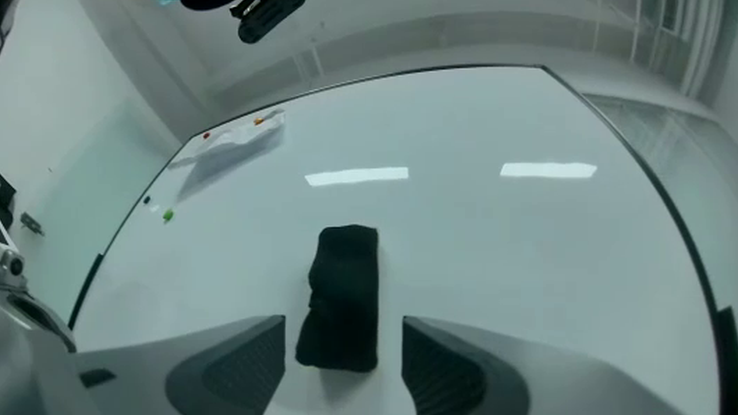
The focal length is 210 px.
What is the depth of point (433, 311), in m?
0.144
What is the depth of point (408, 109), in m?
0.333
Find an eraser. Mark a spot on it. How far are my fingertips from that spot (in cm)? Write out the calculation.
Where the fingertips would meet: at (328, 315), depth ≈ 10.7 cm
Eraser: at (343, 297), depth ≈ 13.2 cm
Forward = object depth - fingertip depth = 13.2 - 10.7 = 2.5 cm
Right of the fingertips ≈ 0.8 cm
Down from the fingertips ≈ 0.0 cm
Total distance = √(forward² + right² + down²) = √(2.5² + 0.8² + 0.0²) = 2.6 cm
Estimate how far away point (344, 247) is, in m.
0.160
